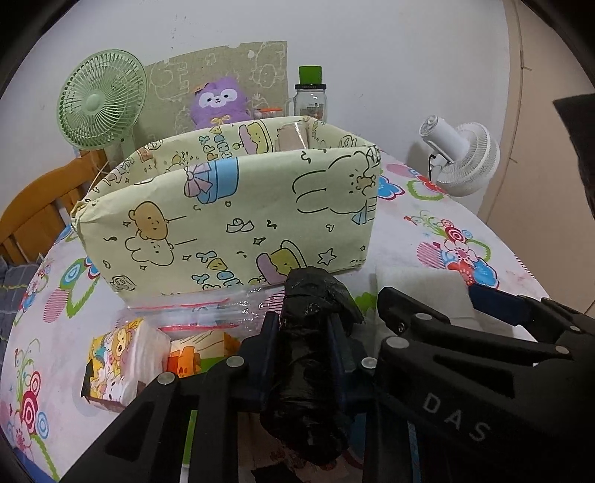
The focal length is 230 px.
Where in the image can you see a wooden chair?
[38,207]

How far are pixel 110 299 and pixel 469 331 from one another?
10.15 inches

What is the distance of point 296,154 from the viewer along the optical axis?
104 millimetres

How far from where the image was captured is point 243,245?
13.1cm

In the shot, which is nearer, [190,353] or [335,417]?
[335,417]

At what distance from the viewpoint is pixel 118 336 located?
8.9 cm

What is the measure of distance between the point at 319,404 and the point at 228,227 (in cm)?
9.8

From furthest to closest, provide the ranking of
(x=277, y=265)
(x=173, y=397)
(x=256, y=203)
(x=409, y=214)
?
(x=409, y=214) > (x=277, y=265) > (x=256, y=203) > (x=173, y=397)

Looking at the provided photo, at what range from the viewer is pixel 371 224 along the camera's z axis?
0.15 m

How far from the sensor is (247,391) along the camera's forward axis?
0.219 ft

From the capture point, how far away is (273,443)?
0.273 feet

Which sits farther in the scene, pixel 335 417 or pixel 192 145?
pixel 192 145

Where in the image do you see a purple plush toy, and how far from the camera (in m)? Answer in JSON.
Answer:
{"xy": [220, 102], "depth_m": 0.395}

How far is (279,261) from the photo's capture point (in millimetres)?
147

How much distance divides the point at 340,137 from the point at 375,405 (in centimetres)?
16.4

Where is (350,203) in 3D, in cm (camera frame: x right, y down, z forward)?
(3.0, -3.4, 13.2)

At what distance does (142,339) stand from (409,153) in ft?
2.93

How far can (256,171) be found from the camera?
0.10 metres

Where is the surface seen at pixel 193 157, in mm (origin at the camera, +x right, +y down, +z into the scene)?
(-114, -110, 210)
